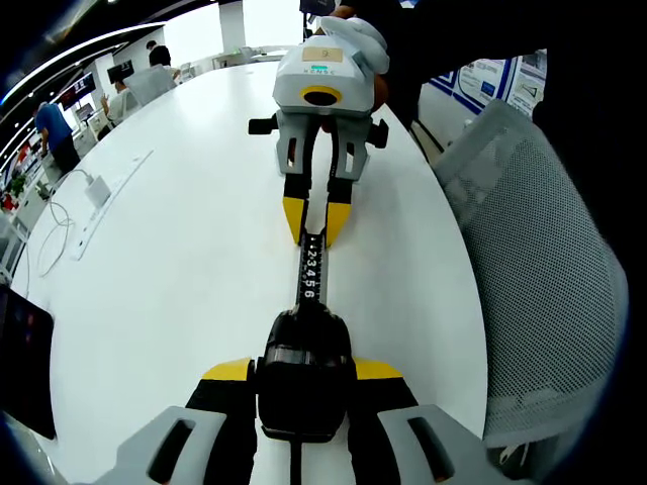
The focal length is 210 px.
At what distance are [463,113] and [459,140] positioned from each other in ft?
5.239

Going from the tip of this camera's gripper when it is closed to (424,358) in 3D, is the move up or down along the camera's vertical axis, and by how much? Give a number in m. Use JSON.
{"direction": "down", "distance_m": 0.036}

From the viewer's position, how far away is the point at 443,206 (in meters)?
0.264

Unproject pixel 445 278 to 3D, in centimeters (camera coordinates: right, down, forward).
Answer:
(15.0, 2.5, 20.5)

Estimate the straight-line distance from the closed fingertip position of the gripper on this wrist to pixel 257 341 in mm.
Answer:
75

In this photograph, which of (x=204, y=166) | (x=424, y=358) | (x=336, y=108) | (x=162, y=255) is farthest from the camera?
(x=204, y=166)

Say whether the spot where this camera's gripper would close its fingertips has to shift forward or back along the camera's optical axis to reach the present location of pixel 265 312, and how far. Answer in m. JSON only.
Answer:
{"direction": "forward", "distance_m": 0.068}

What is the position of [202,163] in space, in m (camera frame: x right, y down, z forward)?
(-0.183, -0.156, 0.305)

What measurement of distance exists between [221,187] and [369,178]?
20.8cm

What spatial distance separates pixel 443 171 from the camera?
1.012 ft

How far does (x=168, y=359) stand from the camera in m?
0.152

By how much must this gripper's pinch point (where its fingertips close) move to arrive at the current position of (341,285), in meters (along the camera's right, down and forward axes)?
(0.025, -0.031, 0.084)

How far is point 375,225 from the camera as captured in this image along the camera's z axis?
23.8cm

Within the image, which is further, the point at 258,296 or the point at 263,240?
the point at 263,240

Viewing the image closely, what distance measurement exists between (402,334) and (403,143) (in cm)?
35.9

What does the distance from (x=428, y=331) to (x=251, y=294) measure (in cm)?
17.2

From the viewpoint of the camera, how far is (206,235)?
0.738 feet

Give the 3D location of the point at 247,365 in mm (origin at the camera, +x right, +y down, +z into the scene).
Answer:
(-31, 53, 91)

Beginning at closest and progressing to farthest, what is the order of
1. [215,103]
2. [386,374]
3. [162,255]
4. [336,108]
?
1. [386,374]
2. [336,108]
3. [162,255]
4. [215,103]

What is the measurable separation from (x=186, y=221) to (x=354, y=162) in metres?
0.209

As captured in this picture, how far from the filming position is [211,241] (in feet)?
0.725

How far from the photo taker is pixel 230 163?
0.301 meters

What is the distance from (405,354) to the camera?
165mm

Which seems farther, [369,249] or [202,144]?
[202,144]

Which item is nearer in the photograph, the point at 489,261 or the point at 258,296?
the point at 258,296

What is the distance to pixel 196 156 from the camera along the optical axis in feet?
1.049

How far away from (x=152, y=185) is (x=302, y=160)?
0.287 meters
